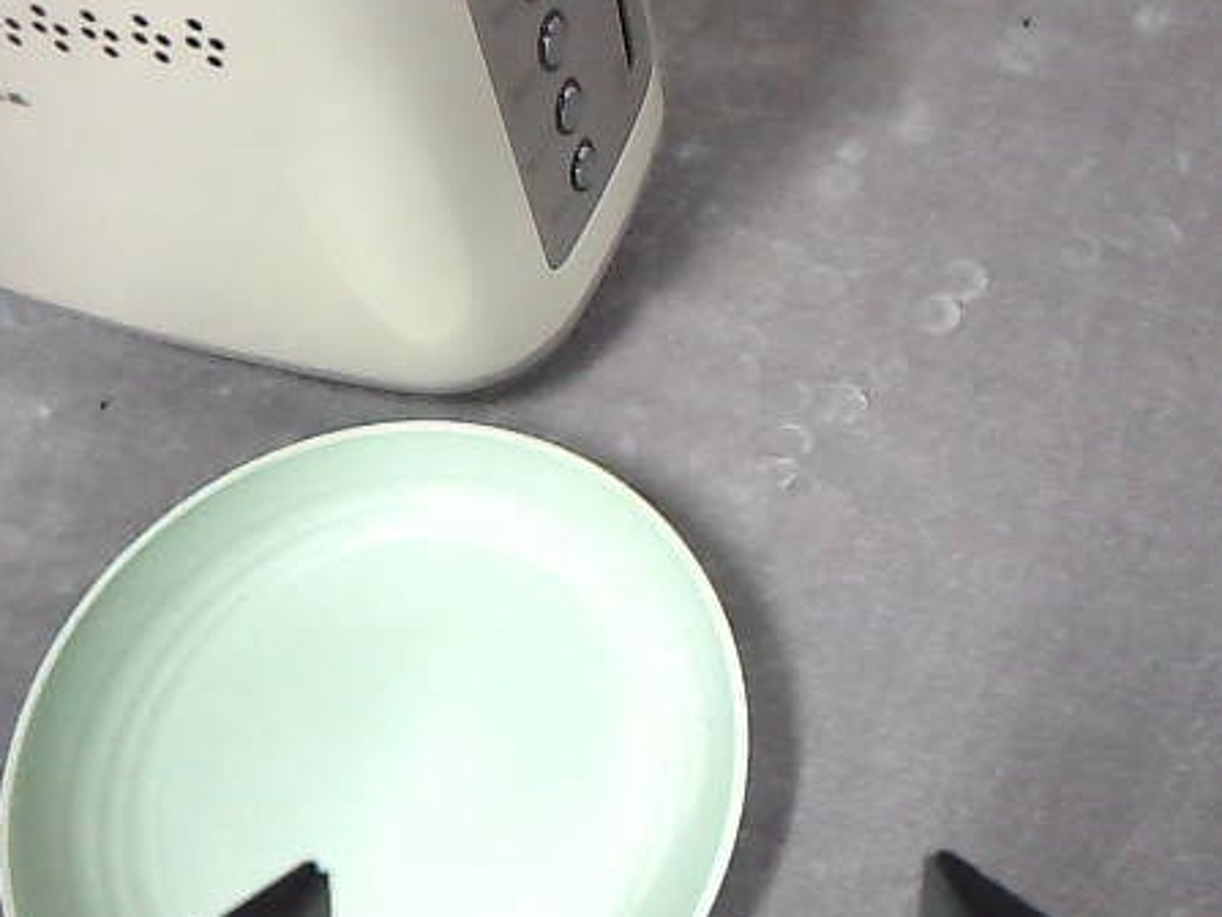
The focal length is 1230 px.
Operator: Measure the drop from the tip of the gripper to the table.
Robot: 19.6 cm
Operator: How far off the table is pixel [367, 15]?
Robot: 14.8 cm
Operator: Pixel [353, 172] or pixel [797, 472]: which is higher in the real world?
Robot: pixel [353, 172]
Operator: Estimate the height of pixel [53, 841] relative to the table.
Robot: 1.6 cm
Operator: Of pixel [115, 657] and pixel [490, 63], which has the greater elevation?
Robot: pixel [490, 63]
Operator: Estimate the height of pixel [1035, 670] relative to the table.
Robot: 0.0 cm
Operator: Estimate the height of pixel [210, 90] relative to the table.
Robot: 13.4 cm
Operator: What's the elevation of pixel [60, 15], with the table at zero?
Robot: 15.0 cm
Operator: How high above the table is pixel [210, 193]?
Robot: 10.0 cm
